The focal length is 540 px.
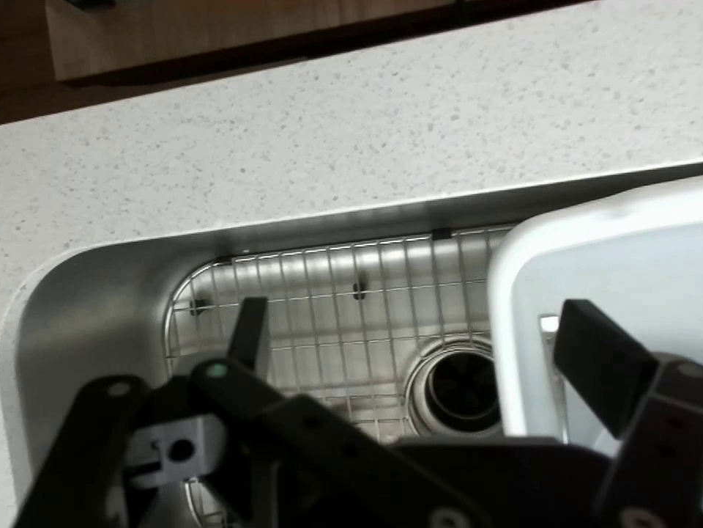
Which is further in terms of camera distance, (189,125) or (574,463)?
(189,125)

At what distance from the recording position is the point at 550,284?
1.562 feet

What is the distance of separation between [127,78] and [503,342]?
47.4 centimetres

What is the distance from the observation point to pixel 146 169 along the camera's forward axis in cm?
36.8

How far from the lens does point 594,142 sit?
1.064ft

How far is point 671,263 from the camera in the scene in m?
0.460

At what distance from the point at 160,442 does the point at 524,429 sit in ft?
1.085

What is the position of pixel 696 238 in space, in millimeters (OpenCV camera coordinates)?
(272, -20, 448)

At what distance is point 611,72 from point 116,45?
1.542 feet

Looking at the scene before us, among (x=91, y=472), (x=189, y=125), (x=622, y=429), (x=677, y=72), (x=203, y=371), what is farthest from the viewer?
(x=189, y=125)

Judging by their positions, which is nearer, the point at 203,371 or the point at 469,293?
the point at 203,371

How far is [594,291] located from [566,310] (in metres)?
0.345

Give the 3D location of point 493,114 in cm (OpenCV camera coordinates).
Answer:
(8.5, -9.0, 33.2)

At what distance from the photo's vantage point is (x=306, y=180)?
35.1 centimetres

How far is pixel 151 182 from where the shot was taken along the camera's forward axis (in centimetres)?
36.8

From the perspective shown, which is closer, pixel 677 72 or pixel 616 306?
pixel 677 72

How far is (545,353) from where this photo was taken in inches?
19.40

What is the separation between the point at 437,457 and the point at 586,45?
302mm

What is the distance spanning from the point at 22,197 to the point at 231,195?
0.166m

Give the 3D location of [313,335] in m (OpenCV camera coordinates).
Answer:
(-0.043, 0.078, 0.586)

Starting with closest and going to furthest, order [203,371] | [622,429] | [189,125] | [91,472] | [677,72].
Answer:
[91,472] → [203,371] → [622,429] → [677,72] → [189,125]

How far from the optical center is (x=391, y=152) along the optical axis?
0.342m

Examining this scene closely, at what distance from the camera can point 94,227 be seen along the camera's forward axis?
377mm
